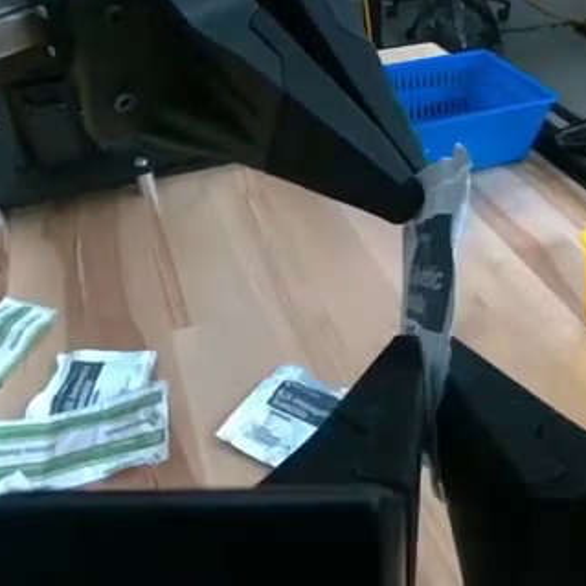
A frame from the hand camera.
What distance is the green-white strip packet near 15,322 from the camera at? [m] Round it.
Looks like 0.34 m.
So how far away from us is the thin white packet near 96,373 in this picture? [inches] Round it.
Close to 12 in.
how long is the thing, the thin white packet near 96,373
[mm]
close to 56 mm
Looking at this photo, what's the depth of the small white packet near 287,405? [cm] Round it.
About 30 cm from the camera.
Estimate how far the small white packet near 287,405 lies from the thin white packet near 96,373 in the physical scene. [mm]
About 105 mm apart.
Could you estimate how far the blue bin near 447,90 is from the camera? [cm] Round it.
Its depth is about 55 cm.
